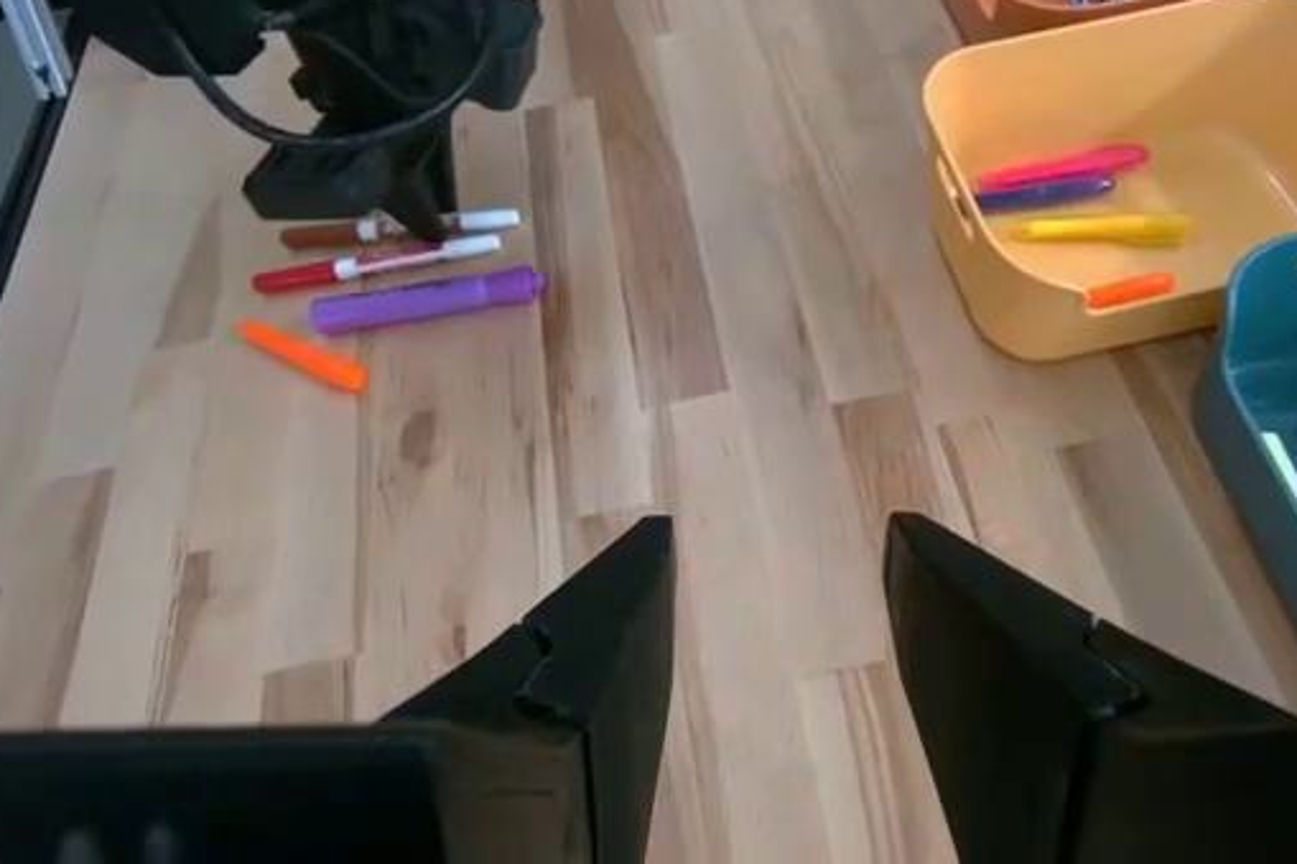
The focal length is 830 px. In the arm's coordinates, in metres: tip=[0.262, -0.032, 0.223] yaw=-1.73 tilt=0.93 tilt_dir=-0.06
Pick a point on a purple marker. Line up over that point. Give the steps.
Purple marker: at (459, 294)
Where the gripper would land: (823, 793)
Offset right in the picture ≈ -0.168 m
Offset up in the picture ≈ 0.235 m
Picture right, in the arm's axes = (cos(yaw), sin(yaw)) = (cos(-1.73), sin(-1.73)) = (-0.159, -0.987)
Picture up, in the arm's axes = (-sin(yaw), cos(yaw)) = (0.987, -0.159)
Move = offset right × picture right + offset up × picture up = -0.168 × (-0.159, -0.987) + 0.235 × (0.987, -0.159) = (0.259, 0.128) m
Target = tip + move = (0.262, -0.032) + (0.259, 0.128) = (0.521, 0.096) m
Distance to move = √(0.259² + 0.128²) = 0.289 m
Lined up before the move (within 0.02 m)? 0.289 ≥ 0.02, so no
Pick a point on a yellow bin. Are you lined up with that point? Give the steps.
Yellow bin: at (1214, 77)
Where the gripper would land: (823, 793)
Offset right in the picture ≈ 0.222 m
Offset up in the picture ≈ 0.320 m
Picture right, in the arm's axes = (cos(yaw), sin(yaw)) = (cos(-1.73), sin(-1.73)) = (-0.159, -0.987)
Picture up, in the arm's axes = (-sin(yaw), cos(yaw)) = (0.987, -0.159)
Move = offset right × picture right + offset up × picture up = 0.222 × (-0.159, -0.987) + 0.320 × (0.987, -0.159) = (0.281, -0.270) m
Target = tip + move = (0.262, -0.032) + (0.281, -0.270) = (0.543, -0.302) m
Distance to move = √(0.281² + (-0.270)²) = 0.390 m
Lined up (within 0.02 m)? 0.390 ≥ 0.02, so no
